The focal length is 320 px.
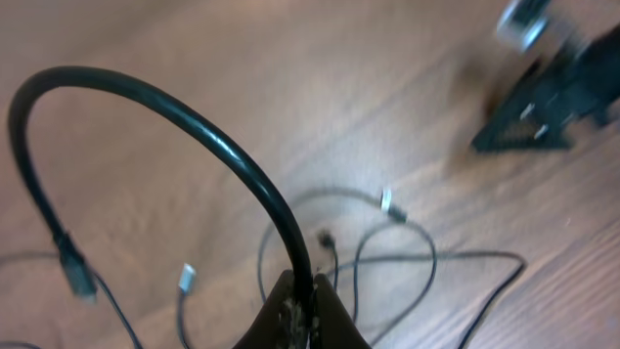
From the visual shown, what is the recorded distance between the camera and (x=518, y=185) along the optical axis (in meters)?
0.384

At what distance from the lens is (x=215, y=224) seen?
15.85 inches

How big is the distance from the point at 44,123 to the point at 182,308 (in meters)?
0.321

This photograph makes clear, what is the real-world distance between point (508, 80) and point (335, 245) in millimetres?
302

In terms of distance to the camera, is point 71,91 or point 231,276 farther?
point 71,91

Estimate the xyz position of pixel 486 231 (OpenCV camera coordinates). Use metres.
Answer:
(0.213, 0.068, 0.380)

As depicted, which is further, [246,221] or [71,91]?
[71,91]

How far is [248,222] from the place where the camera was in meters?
0.400

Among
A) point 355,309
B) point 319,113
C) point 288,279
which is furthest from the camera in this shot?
point 319,113

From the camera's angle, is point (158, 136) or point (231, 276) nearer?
point (231, 276)

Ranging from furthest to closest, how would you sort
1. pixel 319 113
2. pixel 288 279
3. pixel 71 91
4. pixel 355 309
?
1. pixel 71 91
2. pixel 319 113
3. pixel 355 309
4. pixel 288 279

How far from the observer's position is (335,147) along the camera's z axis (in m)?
0.405

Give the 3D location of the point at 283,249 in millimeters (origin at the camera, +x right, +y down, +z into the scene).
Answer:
(-33, 93, 393)

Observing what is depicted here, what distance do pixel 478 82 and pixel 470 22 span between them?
3.24 inches

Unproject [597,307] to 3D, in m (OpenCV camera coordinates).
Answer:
(0.330, 0.153, 0.362)

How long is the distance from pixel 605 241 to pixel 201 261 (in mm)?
486

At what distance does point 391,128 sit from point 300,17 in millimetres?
196

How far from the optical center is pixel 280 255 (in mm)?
392

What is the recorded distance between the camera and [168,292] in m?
0.396

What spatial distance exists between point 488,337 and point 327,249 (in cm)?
21.3

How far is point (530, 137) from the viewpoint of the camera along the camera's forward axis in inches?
11.06

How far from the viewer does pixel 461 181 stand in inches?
15.33

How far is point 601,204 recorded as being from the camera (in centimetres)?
37.5
